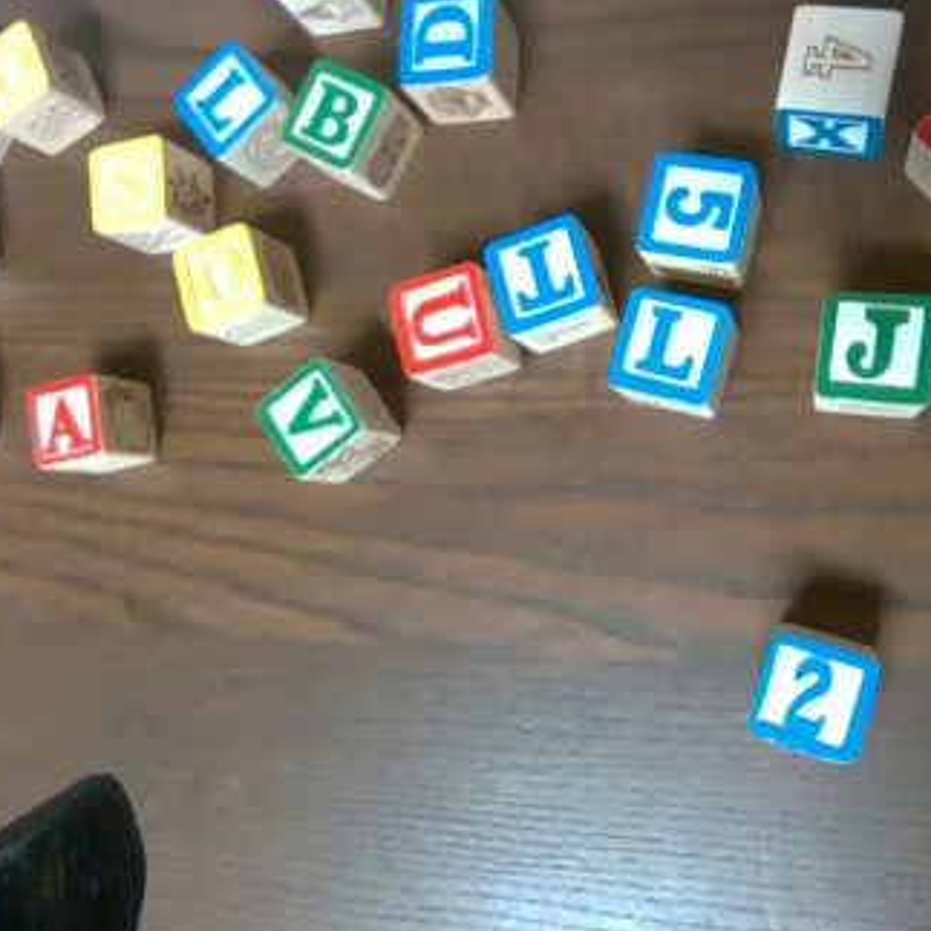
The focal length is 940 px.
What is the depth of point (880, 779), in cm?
27.8
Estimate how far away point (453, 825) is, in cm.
31.3
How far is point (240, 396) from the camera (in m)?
0.341
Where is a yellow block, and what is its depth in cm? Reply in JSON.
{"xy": [7, 64], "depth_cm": 33.8}
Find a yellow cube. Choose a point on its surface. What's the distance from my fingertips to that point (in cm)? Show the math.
Where the fingertips would meet: at (550, 834), depth ≈ 9.5 cm
Yellow cube: at (237, 266), depth ≈ 30.8 cm
Ahead = object depth − fingertip depth = 30.8 − 9.5 = 21.3 cm
Right of the fingertips ≈ -10.4 cm
Down from the fingertips ≈ -10.9 cm
Total distance = √(ahead² + right² + down²) = √(21.3² + (-10.4)² + (-10.9)²) = 26.1 cm
